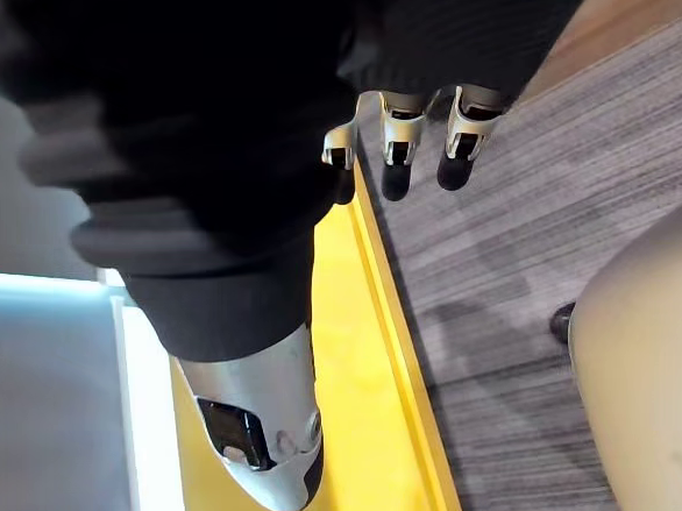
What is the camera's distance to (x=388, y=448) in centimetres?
42.3

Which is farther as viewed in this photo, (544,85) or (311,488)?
(544,85)

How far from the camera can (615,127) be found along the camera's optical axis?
0.538 m

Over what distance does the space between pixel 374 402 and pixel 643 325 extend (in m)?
0.381

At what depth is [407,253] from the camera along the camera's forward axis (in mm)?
673

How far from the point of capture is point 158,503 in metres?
0.830

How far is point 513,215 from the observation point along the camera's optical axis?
58.9cm

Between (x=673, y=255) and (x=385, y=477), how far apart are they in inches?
16.53

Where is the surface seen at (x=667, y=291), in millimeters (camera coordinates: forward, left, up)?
(100, -94, -10)

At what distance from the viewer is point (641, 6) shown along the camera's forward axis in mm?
497

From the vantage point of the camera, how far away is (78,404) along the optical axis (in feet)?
2.609

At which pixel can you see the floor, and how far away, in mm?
(526, 217), 579 mm

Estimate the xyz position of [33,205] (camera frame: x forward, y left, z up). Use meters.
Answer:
(0.866, 0.749, 0.121)

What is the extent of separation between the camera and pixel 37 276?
2.704ft

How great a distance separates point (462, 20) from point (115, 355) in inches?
42.52

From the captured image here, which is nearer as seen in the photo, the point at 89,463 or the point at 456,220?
the point at 456,220

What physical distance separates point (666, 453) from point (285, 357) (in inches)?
4.38

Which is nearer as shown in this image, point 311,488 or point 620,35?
point 311,488
